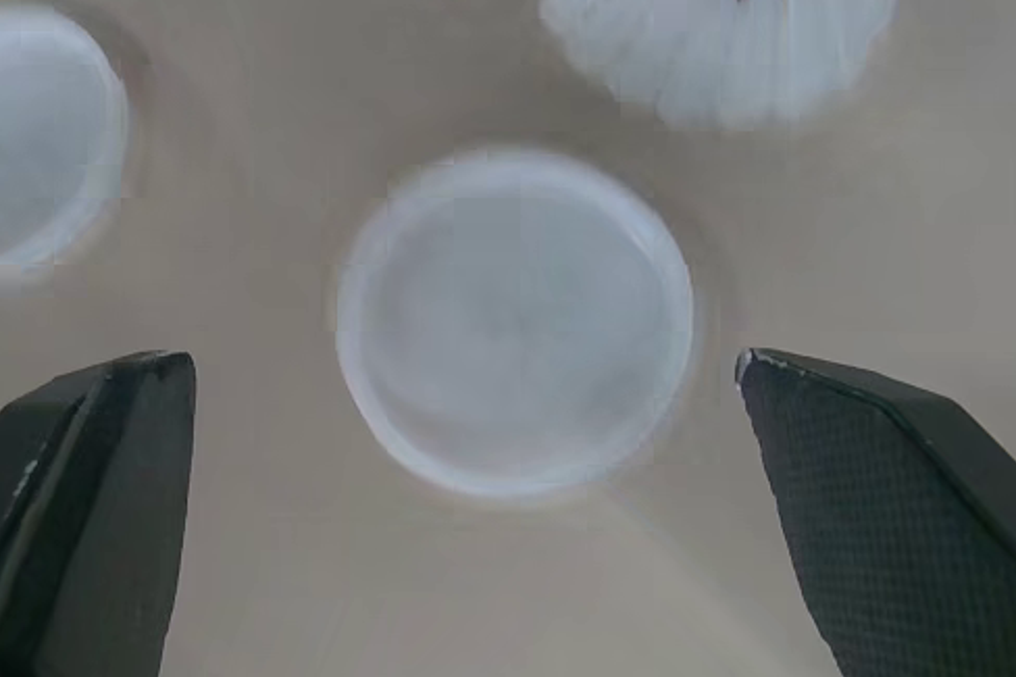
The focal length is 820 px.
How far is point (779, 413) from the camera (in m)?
0.09
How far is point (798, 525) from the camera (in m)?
0.09
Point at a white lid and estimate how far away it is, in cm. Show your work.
Pixel: (515, 303)
Edges: (338, 323), (692, 323)
Size in the image = 692 - 338 = 354 px
Real size: about 7.1 cm
Distance from the camera = focal length * real size / size in the image = 820 * 7.1 / 354 = 16.4 cm
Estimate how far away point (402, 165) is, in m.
0.18
